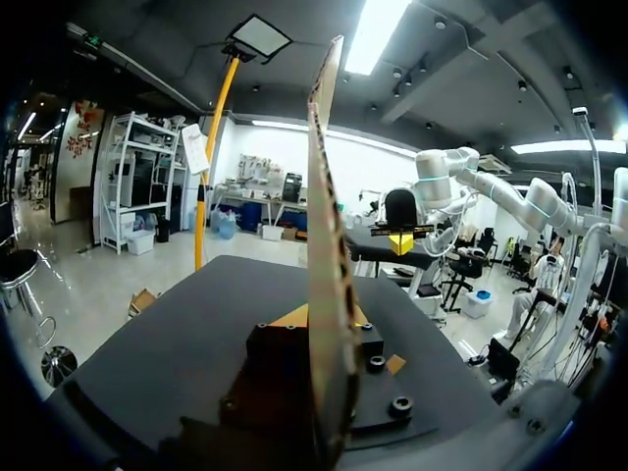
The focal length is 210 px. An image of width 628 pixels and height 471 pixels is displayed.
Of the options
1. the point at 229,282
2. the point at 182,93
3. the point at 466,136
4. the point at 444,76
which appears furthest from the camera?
the point at 466,136

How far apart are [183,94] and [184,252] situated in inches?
125.38

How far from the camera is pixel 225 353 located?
273mm

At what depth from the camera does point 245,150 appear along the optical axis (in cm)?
466.3

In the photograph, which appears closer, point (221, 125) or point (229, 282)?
point (229, 282)

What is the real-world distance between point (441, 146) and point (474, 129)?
1124 mm

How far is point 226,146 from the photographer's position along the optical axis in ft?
14.242

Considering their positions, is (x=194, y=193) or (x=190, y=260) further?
(x=194, y=193)

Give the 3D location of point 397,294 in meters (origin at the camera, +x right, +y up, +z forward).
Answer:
(0.272, -0.214, 0.627)

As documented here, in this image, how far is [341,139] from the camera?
4720mm

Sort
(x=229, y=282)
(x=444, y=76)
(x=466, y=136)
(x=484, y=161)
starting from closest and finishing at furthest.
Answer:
(x=229, y=282)
(x=444, y=76)
(x=484, y=161)
(x=466, y=136)

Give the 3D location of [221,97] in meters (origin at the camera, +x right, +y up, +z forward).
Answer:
(-0.453, 0.636, 0.770)

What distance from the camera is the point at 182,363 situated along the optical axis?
8.58 inches

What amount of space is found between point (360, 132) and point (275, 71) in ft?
7.640

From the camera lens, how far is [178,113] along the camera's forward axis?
10.637ft

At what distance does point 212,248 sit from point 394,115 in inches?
165.33

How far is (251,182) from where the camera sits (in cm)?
464.8

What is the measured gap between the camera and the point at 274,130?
15.236 ft

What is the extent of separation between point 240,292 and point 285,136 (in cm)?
487.7

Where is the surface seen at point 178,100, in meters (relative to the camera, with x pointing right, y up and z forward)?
(-2.778, 2.619, 2.878)

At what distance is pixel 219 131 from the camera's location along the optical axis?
4030 mm

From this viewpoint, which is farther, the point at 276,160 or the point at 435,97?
the point at 276,160

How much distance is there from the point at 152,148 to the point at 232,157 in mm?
2615
